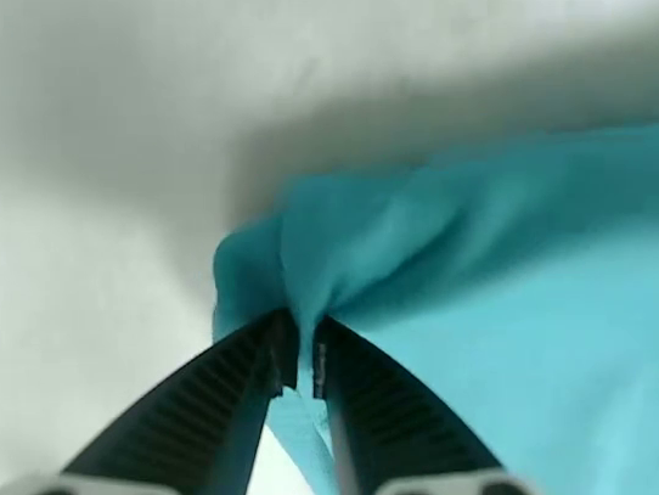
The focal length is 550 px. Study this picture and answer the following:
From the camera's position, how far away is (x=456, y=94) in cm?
11.7

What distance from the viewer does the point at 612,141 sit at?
115mm

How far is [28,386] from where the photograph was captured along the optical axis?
0.177 m

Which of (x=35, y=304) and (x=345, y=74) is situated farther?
(x=35, y=304)

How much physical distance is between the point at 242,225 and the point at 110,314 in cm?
5.2

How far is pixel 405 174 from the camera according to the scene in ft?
0.411

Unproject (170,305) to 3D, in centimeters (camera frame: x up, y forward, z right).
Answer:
(-1.6, 15.4, -4.5)

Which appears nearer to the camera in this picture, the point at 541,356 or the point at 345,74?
the point at 345,74

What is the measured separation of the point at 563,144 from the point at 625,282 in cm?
3.8

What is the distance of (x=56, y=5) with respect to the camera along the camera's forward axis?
0.114 m

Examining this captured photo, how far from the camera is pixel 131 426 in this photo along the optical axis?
0.299 feet

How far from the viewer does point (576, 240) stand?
0.402ft

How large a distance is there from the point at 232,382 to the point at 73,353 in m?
0.087

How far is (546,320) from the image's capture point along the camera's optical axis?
0.463ft

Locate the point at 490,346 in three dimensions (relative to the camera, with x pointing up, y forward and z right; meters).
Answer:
(-0.027, 0.148, 0.043)

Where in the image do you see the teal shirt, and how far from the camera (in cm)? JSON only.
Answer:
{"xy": [507, 311], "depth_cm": 13.8}

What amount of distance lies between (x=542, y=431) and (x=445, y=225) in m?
0.080

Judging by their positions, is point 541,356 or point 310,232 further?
point 541,356
